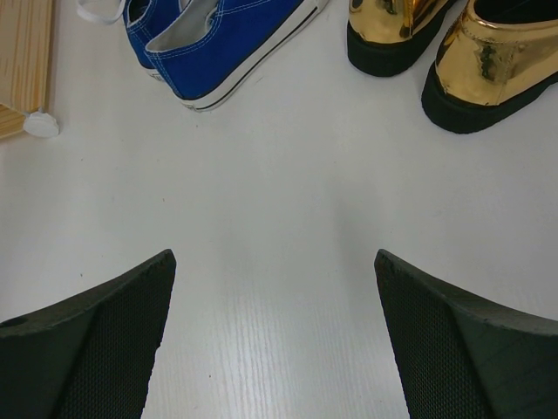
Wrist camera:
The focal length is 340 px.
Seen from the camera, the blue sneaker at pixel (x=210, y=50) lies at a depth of 32.6 centimetres.
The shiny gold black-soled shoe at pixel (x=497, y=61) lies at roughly 23.0 centimetres from the camera.
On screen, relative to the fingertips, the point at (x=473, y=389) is lower.
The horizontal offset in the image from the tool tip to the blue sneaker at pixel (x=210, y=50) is 6.1 centimetres left.
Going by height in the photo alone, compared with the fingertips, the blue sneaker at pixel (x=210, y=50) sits higher.
